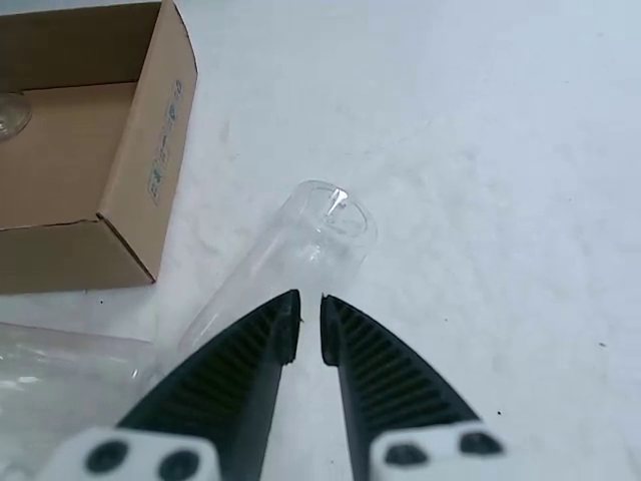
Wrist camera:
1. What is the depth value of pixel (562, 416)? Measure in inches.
7.0
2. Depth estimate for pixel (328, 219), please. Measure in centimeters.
23.0
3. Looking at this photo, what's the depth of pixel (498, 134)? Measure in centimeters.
26.5
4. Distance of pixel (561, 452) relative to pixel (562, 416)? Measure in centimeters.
1.4
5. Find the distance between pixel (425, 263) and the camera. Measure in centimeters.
21.8
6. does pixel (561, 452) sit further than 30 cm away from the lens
no
